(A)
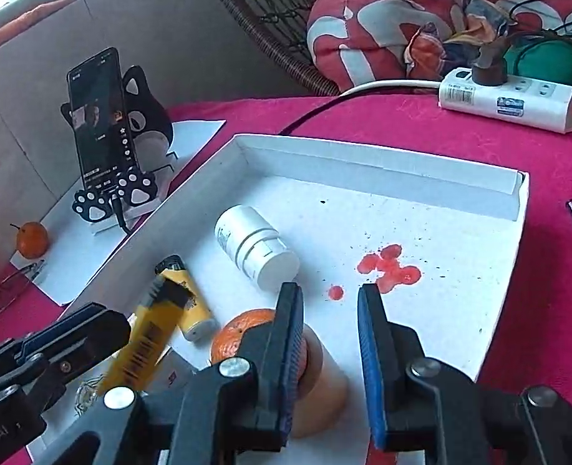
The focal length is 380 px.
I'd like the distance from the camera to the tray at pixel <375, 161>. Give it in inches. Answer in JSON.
{"value_in": 10.4}
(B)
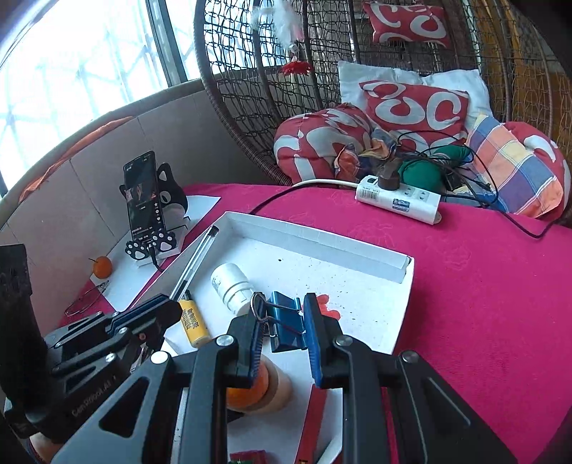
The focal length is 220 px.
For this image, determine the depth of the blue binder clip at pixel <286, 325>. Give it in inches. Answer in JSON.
{"value_in": 4.1}
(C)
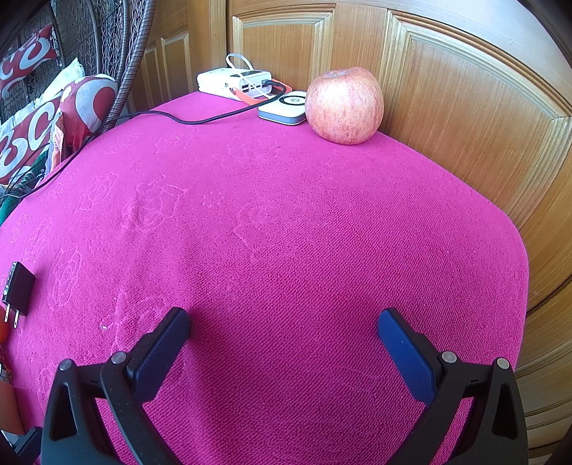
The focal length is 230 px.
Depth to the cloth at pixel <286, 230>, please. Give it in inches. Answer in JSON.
{"value_in": 5.7}
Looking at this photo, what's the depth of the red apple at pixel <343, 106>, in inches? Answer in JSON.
{"value_in": 6.8}
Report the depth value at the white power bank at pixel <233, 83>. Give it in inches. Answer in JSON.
{"value_in": 11.3}
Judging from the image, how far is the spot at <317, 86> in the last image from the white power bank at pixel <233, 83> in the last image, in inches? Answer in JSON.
{"value_in": 7.1}
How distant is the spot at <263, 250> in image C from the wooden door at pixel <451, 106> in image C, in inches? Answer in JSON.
{"value_in": 9.8}
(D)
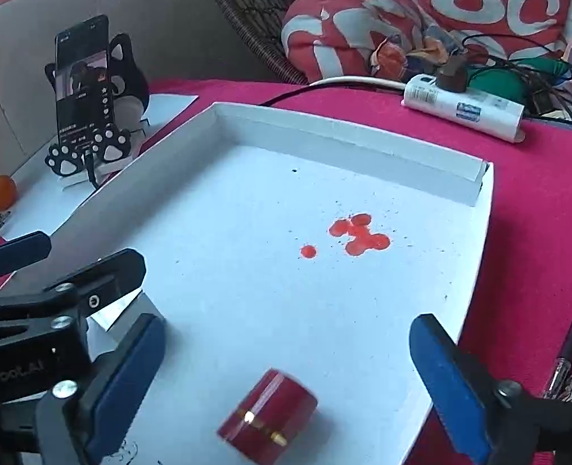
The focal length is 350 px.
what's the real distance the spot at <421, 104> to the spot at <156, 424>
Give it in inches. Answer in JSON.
{"value_in": 13.6}
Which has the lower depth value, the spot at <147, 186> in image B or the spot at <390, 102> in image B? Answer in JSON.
{"value": "spot at <147, 186> in image B"}
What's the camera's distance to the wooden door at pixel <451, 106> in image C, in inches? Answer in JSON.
{"value_in": 6.6}
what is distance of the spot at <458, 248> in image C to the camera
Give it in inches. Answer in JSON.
{"value_in": 5.4}
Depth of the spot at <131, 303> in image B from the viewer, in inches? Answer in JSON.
{"value_in": 10.5}
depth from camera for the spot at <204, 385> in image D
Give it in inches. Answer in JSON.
{"value_in": 6.6}
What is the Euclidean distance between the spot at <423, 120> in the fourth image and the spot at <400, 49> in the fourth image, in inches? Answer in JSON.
{"value_in": 5.7}
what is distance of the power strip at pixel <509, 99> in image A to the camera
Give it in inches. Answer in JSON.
{"value_in": 10.4}
